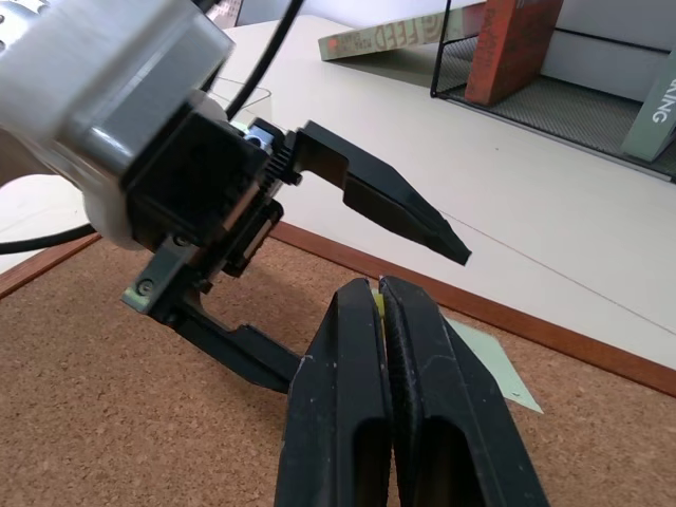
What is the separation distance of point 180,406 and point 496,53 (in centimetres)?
44.9

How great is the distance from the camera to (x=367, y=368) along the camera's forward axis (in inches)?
2.53

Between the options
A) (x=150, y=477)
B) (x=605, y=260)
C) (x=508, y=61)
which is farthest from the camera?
(x=508, y=61)

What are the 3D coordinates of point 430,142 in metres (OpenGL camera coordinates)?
(0.098, 0.112, -0.412)

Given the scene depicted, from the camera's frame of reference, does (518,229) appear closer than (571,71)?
Yes

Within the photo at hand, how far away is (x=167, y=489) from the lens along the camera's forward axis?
161 millimetres

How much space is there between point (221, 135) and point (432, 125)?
1.251ft

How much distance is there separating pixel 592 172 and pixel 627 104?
0.650ft

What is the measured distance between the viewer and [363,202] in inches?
5.98

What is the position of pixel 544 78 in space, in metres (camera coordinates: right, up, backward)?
(0.291, 0.240, -0.559)

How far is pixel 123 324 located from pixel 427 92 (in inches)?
17.41

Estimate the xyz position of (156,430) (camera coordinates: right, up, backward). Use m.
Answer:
(-0.076, -0.077, -0.178)

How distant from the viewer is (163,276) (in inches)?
5.34

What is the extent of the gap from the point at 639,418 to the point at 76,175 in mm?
244

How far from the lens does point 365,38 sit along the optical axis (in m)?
0.535

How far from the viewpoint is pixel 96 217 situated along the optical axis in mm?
127

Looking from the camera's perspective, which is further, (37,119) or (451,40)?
(451,40)

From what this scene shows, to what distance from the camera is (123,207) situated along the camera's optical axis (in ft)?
0.372

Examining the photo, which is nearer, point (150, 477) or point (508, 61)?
point (150, 477)

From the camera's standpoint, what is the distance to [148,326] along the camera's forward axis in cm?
22.1

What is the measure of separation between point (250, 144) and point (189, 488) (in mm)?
137

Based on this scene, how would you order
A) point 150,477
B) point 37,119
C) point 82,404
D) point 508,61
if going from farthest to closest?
point 508,61 → point 82,404 → point 150,477 → point 37,119

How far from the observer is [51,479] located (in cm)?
16.2
